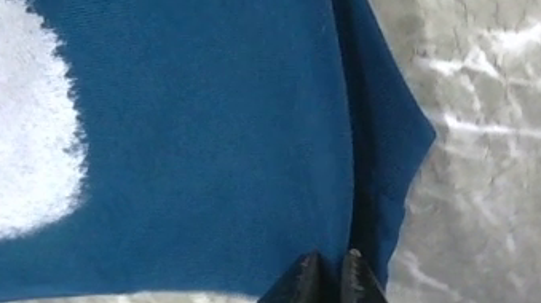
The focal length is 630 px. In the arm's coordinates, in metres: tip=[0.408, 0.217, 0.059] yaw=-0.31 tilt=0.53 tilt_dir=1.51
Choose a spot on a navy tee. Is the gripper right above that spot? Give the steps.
Navy tee: pixel (114, 75)
Where the gripper would land: (351, 214)
Offset right in the picture ≈ -0.070 m
Offset up in the picture ≈ 0.038 m
Picture right, in the arm's axes = (cos(yaw), sin(yaw)) = (cos(-0.31), sin(-0.31)) = (0.952, -0.305)
Picture up, in the arm's axes = (-sin(yaw), cos(yaw)) = (0.305, 0.952)
Move = offset right * picture right + offset up * picture up = -0.070 * (0.952, -0.305) + 0.038 * (0.305, 0.952) = (-0.055, 0.058) m
Goal = tip + move = (0.408, 0.217) + (-0.055, 0.058) = (0.353, 0.275) m
Length of the move = sqrt((-0.055)^2 + 0.058^2) = 0.080 m
Lined up (within 0.02 m)? 0.080 >= 0.02, so no
